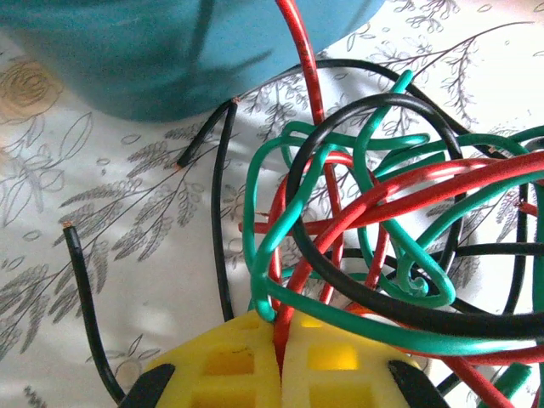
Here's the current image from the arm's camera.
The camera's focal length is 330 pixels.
Question: So how far away from us is the surface at 297,66 in this picture?
Answer: Looks like 135 mm.

Question: Quick one: depth of the surface at 425,226?
Answer: It's about 118 mm away.

Question: Check the photo: how much farther is the surface at 388,239 than the surface at 298,203?
Answer: 29 mm farther.

Question: How far into the scene is the surface at 366,75, counting from the camera?
Answer: It's 136 mm away.

Question: Along the viewing direction, how far away is the surface at 126,153?
Answer: The depth is 123 mm.

